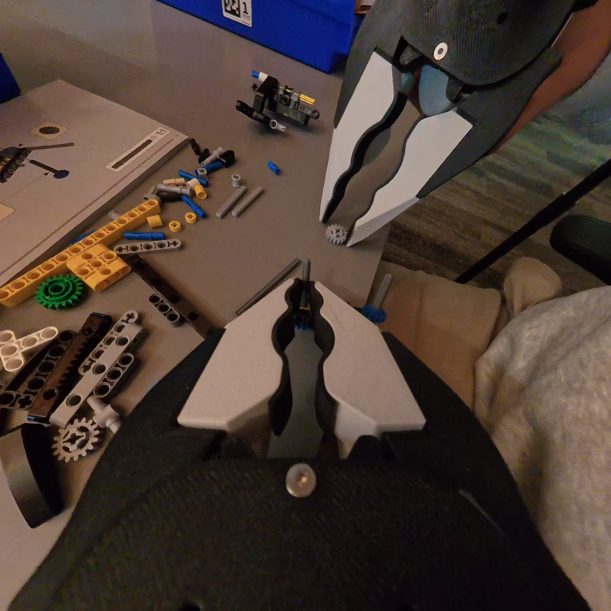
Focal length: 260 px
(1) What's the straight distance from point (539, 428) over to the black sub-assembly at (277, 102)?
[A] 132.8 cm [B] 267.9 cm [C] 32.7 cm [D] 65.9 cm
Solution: [C] 32.7 cm
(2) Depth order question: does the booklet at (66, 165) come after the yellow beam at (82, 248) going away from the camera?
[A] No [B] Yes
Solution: [B] Yes
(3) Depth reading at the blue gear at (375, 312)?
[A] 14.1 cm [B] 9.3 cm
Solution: [A] 14.1 cm
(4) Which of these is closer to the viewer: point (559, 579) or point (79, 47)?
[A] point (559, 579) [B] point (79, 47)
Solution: [A] point (559, 579)
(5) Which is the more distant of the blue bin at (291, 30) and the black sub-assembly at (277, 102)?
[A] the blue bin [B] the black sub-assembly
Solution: [A] the blue bin
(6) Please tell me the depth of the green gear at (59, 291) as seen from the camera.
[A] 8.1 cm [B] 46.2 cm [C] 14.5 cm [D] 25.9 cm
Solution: [C] 14.5 cm
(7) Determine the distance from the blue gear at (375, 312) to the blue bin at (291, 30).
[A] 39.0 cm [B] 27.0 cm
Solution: [A] 39.0 cm
